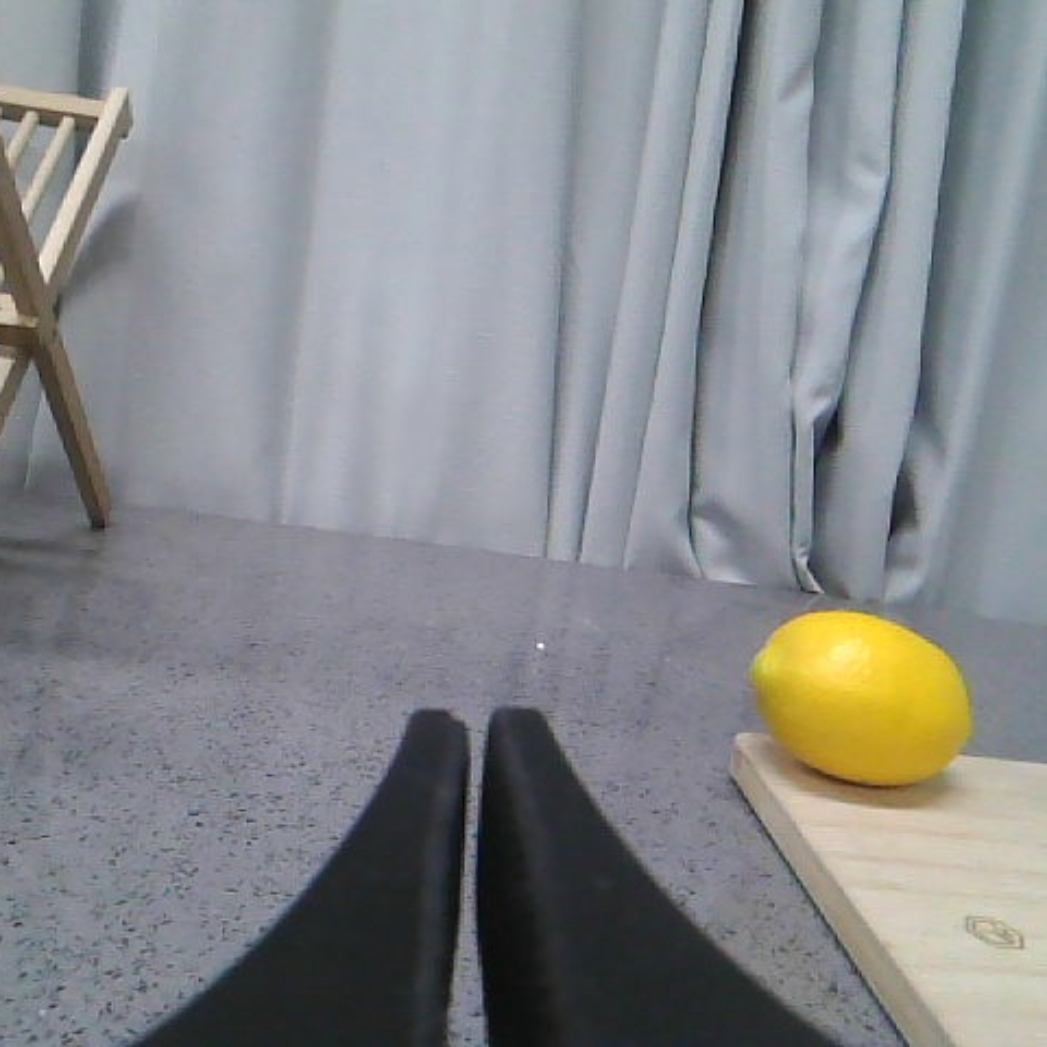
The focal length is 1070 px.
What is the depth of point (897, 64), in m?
0.72
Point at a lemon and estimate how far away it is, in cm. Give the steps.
Pixel: (862, 699)
Endpoints: (824, 772), (897, 626)
Span in the image = √((897 - 824)² + (772 - 626)²) = 163 px
Real span ≈ 6.2 cm
Distance = focal length × real span / span in the image = 1070 × 6.2 / 163 = 40.7 cm
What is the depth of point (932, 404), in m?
0.78
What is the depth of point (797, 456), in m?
0.76
